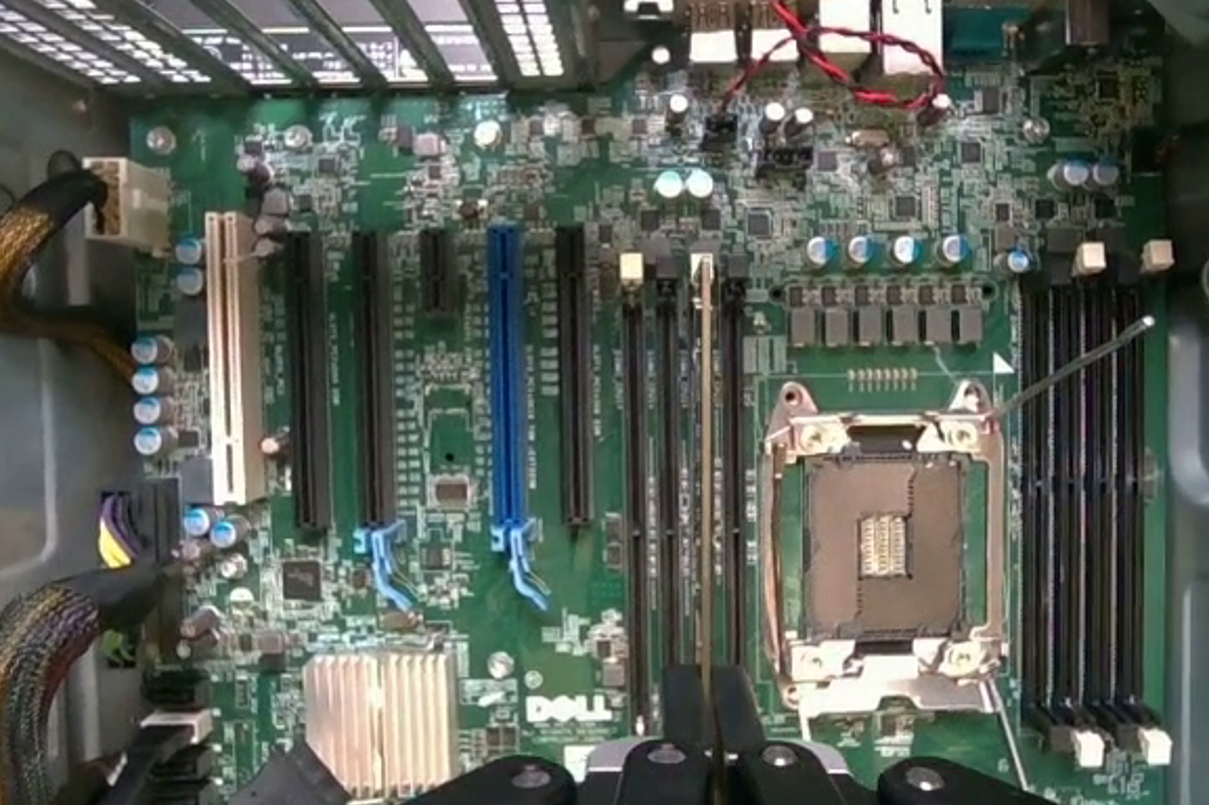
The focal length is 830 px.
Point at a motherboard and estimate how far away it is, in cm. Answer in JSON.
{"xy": [545, 401], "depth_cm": 25.9}
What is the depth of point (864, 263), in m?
0.253
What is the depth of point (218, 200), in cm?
25.5
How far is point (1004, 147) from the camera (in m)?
0.259
